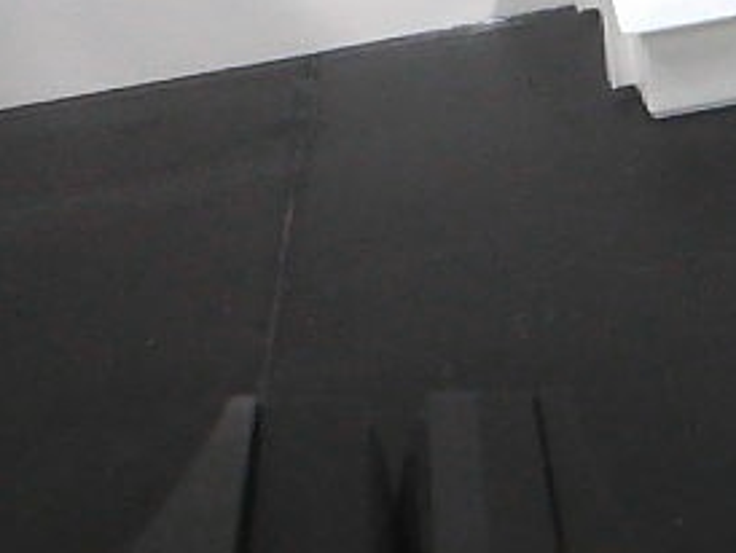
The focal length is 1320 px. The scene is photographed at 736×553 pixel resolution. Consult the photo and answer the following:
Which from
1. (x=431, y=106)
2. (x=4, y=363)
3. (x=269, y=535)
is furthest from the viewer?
(x=431, y=106)

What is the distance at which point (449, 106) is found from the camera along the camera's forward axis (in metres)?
0.710

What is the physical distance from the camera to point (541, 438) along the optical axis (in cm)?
10.7

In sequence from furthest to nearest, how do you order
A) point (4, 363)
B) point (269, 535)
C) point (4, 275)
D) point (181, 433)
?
point (4, 275), point (4, 363), point (181, 433), point (269, 535)

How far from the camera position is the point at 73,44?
84.6 cm

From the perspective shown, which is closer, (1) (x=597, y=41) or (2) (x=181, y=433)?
(2) (x=181, y=433)

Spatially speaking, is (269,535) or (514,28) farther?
(514,28)

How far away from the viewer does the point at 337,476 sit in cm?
10.5

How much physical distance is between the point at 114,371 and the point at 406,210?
0.154 meters

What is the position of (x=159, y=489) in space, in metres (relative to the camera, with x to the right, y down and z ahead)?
(-0.070, 0.071, 0.459)

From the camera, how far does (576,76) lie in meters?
0.709

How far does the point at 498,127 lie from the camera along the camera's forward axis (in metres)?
0.670

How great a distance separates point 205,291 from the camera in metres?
0.578

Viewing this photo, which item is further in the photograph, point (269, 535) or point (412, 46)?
point (412, 46)

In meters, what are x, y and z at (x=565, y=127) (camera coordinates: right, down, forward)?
(0.098, -0.074, 0.653)

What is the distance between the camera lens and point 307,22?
0.837 meters

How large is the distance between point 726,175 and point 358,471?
0.497 m

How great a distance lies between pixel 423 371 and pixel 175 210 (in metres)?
0.222

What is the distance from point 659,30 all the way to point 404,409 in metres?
0.236

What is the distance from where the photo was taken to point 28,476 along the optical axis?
483mm

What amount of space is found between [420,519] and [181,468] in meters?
0.378

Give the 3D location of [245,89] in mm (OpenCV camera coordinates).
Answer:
(-75, -113, 801)

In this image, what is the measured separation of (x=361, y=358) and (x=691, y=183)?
0.173 m
